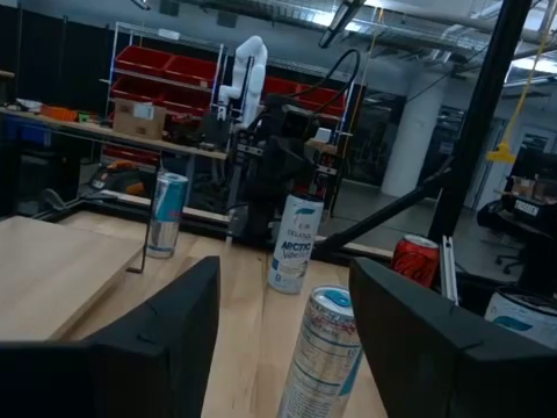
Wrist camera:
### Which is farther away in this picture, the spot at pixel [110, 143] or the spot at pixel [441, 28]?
spot at pixel [441, 28]

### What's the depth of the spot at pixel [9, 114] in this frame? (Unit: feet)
9.6

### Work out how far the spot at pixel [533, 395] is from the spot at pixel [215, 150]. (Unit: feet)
9.7

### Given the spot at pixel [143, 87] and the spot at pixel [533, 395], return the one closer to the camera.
spot at pixel [533, 395]

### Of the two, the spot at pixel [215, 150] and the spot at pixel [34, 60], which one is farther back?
spot at pixel [34, 60]

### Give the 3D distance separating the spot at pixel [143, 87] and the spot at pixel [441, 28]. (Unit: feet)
12.7

